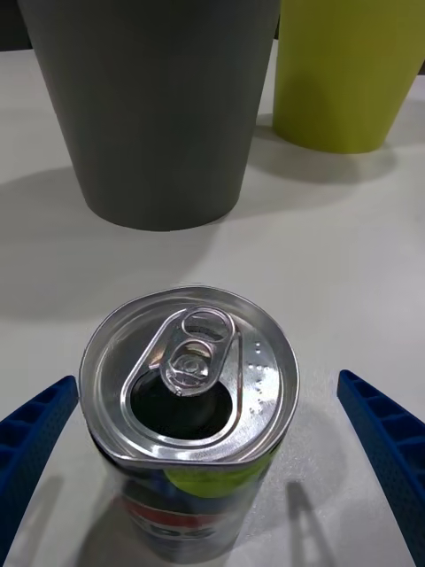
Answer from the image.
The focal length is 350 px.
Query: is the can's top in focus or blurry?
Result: in focus, fairly sharp
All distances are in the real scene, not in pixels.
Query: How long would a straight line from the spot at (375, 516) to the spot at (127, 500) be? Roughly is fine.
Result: 12 cm
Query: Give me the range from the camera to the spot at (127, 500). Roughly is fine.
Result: 9 cm
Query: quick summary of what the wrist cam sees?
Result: An opened drink can sits on a pale surface between two blue gripper fingers, with a dark gray container and a yellow-green one behind it.
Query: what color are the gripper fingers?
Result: dark blue
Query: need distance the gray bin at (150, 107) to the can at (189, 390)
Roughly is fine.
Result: 20 cm
